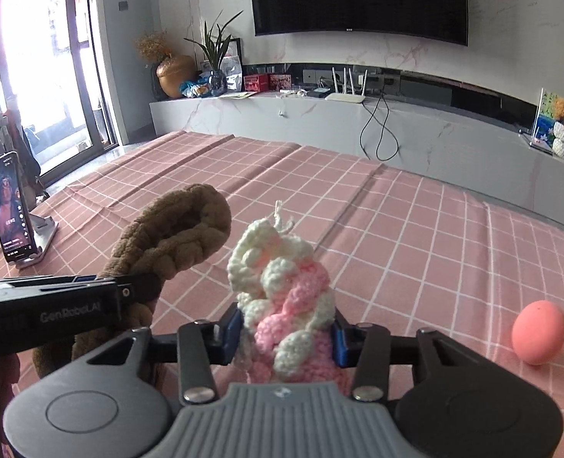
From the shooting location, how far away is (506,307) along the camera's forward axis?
20.2 centimetres

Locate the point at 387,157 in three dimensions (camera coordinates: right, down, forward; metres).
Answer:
(0.518, -0.355, 1.329)

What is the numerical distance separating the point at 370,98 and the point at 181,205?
1.426 metres

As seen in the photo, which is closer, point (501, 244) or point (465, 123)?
point (501, 244)

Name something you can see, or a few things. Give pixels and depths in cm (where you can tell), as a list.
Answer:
- low marble TV bench [424,119]: 112.0 cm
- pink egg-shaped soft ball [539,332]
- pink checked tablecloth [404,234]: 30.3 cm
- brown ring [174,238]
- stand [45,235]: 35.7 cm

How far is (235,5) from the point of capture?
4.894 ft

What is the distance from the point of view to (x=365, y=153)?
1385mm

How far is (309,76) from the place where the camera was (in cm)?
157.3

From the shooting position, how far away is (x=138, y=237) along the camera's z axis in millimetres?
176

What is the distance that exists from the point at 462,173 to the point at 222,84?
1582 mm

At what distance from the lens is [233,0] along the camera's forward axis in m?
1.472

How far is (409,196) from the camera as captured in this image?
1.204 ft

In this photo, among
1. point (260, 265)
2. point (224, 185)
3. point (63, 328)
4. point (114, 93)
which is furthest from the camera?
point (114, 93)

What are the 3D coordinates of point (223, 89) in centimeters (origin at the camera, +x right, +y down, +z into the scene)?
(-40.3, -96.1, 179.8)

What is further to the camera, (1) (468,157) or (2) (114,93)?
(2) (114,93)

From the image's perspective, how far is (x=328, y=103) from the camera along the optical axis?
1.343 metres

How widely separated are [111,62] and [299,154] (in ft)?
7.940

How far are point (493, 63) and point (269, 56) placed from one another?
52.63 inches
